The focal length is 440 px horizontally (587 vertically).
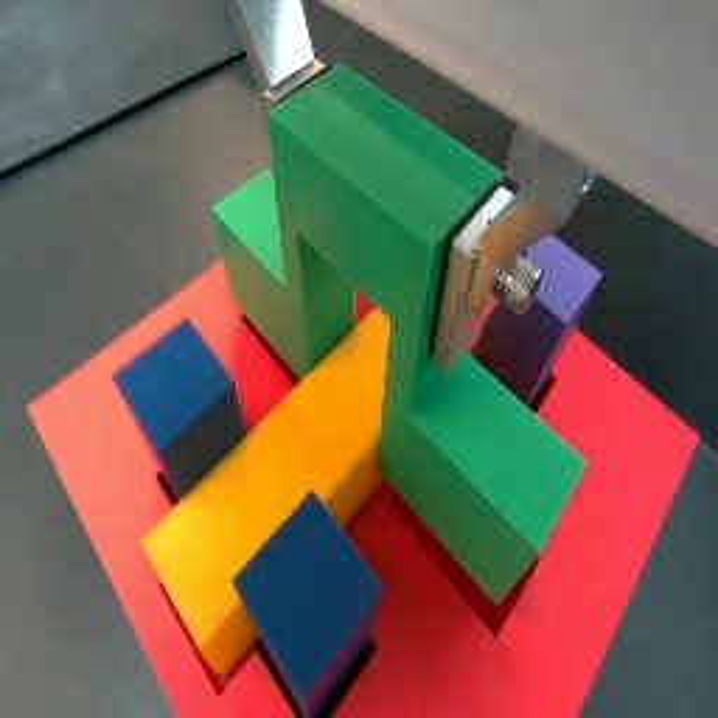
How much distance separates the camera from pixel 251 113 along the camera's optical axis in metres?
0.405

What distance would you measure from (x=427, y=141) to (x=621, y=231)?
20.8cm

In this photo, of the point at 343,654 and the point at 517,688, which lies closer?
the point at 343,654

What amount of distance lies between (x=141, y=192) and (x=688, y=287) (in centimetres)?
38.3

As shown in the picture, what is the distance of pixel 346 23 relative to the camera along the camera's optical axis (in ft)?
1.154

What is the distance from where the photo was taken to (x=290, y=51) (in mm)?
134

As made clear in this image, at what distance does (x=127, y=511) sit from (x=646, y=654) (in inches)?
9.97

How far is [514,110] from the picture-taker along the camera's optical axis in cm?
6.9

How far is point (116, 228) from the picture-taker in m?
0.331

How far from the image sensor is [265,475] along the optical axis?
16.2cm

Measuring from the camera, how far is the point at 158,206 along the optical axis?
344 mm

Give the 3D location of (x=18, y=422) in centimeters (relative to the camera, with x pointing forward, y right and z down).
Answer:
(25.6, -19.7, 2.8)

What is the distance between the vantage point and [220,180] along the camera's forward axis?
0.360m

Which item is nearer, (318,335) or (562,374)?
(318,335)

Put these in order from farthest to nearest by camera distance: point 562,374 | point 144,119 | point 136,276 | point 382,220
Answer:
point 144,119 → point 136,276 → point 562,374 → point 382,220

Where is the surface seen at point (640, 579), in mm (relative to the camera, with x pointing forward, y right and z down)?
(235, 157, 90)

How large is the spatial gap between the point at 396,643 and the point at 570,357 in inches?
5.62

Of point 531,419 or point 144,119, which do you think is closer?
point 531,419

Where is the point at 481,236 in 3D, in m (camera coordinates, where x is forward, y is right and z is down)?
(0.101, 0.030, -0.021)

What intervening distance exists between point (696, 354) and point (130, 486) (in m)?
0.313

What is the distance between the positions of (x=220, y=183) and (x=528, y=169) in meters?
0.312

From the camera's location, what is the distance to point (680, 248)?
0.246 metres

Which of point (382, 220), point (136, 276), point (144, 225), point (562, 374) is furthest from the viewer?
point (144, 225)
